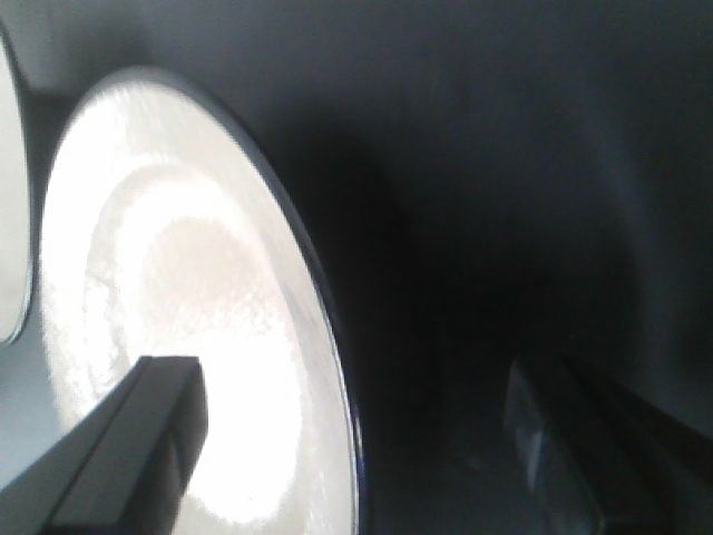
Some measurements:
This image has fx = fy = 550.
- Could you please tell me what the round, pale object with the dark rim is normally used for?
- Serving or holding food
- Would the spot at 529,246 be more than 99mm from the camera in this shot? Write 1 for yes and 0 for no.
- 1
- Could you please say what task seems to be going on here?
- The gripper seems to be picking up or placing a dish.
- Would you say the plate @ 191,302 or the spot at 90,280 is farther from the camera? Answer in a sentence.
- My answer is the spot at 90,280.
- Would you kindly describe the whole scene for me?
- A round, pale dish with a dark rim and a bright glare on it fills much of the left side, with part of another pale, dark-rimmed object at the left edge. They are against a dark, smooth surface that takes up the rest of the view. Two dark gripper fingers reach in from the bottom, and the picture is rather blurry.
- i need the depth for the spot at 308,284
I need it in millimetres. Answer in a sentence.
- I'd estimate 139mm.
